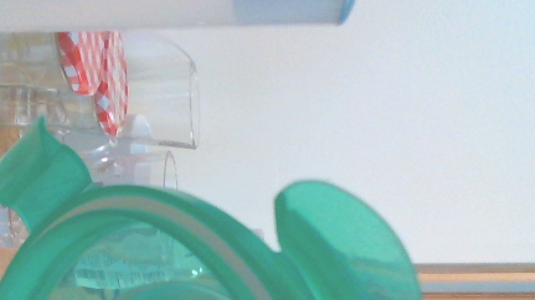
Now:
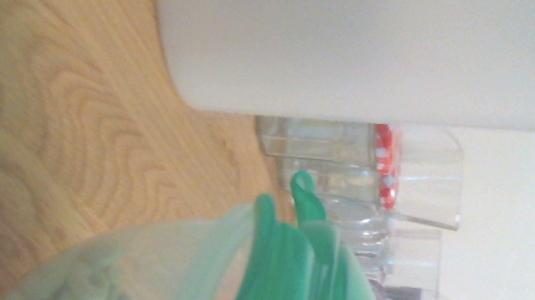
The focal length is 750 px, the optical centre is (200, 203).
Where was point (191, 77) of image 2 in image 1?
out of view
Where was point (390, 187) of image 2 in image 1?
[107, 110]
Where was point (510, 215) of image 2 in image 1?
[265, 125]
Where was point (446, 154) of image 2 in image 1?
[178, 68]
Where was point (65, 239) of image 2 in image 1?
out of view
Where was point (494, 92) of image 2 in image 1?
out of view
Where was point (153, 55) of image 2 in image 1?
out of view
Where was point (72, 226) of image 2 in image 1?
out of view
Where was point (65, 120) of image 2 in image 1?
out of view
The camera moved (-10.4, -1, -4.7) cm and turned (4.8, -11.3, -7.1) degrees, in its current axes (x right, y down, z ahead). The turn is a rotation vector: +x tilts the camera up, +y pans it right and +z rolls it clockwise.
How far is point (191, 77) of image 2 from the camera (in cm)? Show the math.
Same point in image 1: out of view, so can't triangulate
Depth by eye ≈ 36.5 cm
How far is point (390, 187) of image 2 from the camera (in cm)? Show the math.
Same point in image 1: (107, 110)
Lens distortion: small
With the camera's turn undone = (107, 110) rotated by (-4.8, 11.3, 7.1) degrees = (264, 172)
Shift in x = 264 − 390 = -126 px
Pixels from centre = 264 − 200 = 64 px
Depth = (focal length × move right − pixels from centre × move ahead) ÷ shift = (750 × (-10.4) − 64 × (-4.7)) ÷ (-126) = (-7800 − (-300.8)) ÷ (-126) = -7499.2 ÷ (-126) = 59.5 cm
